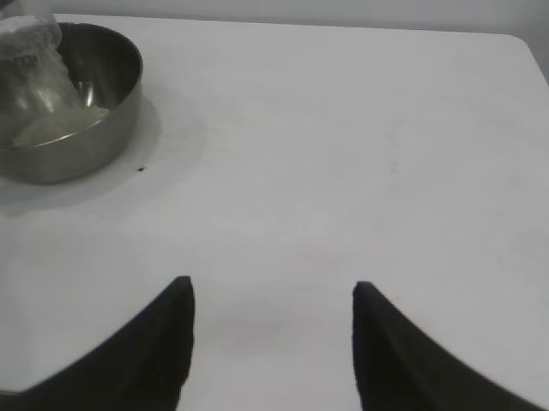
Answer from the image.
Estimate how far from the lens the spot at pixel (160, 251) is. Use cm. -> 37.2 centimetres
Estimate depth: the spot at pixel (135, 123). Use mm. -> 446 millimetres
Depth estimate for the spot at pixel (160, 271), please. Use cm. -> 36.0 centimetres
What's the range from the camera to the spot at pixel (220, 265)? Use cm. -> 36.3 centimetres
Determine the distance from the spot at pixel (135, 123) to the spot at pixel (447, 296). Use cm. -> 33.0 centimetres
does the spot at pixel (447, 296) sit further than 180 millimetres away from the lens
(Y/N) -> Y
